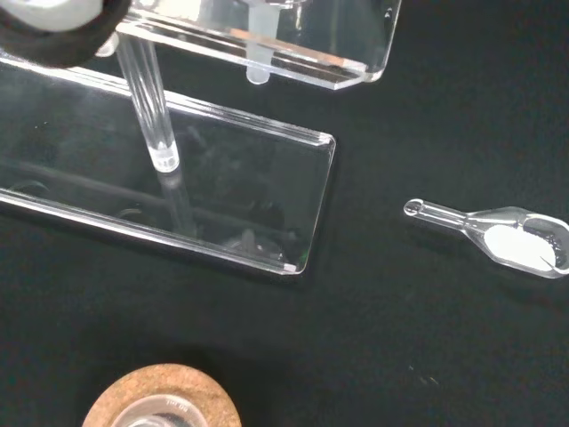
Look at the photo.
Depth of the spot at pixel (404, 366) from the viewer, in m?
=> 0.309
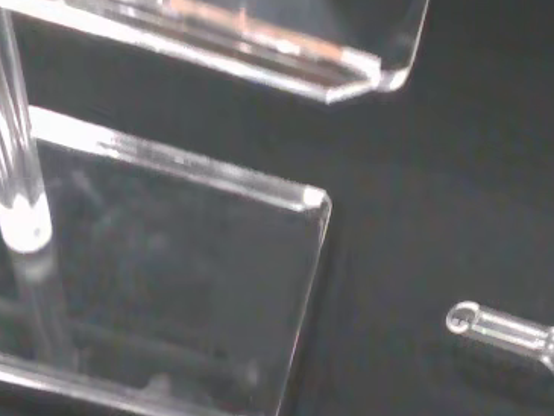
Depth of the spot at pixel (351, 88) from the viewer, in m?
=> 0.157
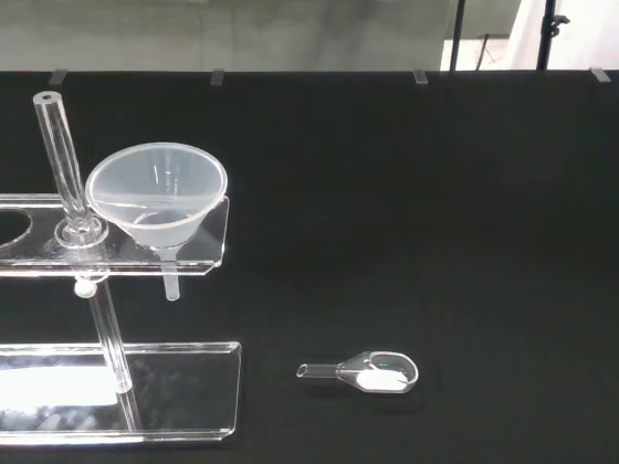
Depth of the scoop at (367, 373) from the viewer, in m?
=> 0.598
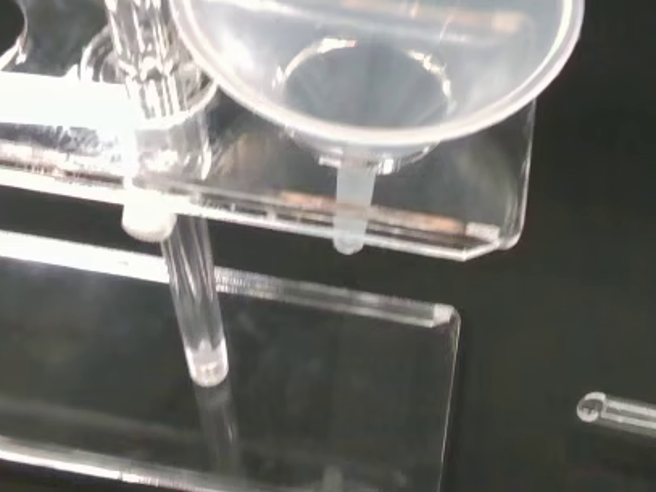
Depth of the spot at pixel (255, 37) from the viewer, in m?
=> 0.248
